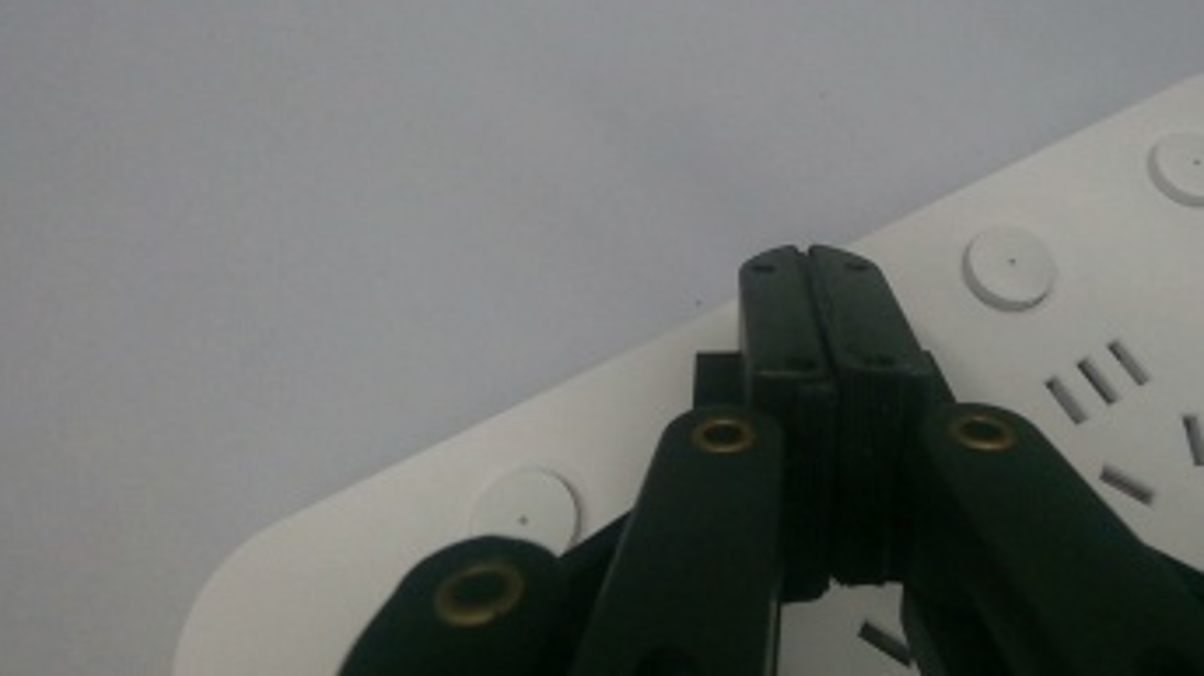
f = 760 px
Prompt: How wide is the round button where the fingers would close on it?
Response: 15mm

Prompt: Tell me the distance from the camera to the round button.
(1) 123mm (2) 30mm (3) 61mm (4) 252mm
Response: (1) 123mm

